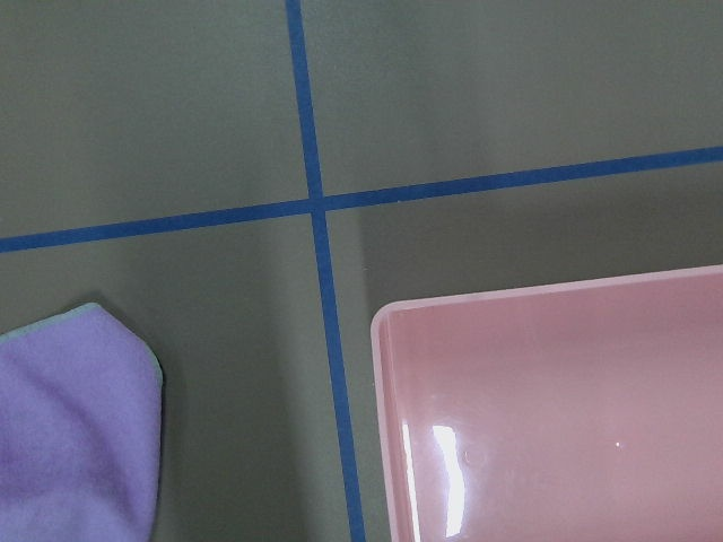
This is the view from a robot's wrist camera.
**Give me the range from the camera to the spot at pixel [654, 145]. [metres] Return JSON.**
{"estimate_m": 0.358}

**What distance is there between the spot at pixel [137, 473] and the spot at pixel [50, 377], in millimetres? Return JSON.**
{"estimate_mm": 90}

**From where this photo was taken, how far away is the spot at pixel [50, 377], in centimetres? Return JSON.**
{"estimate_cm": 36.3}

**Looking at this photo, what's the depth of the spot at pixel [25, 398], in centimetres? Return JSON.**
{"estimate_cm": 36.2}

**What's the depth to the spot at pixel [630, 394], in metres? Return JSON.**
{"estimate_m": 0.357}

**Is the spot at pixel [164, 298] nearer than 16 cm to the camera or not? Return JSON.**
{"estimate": false}

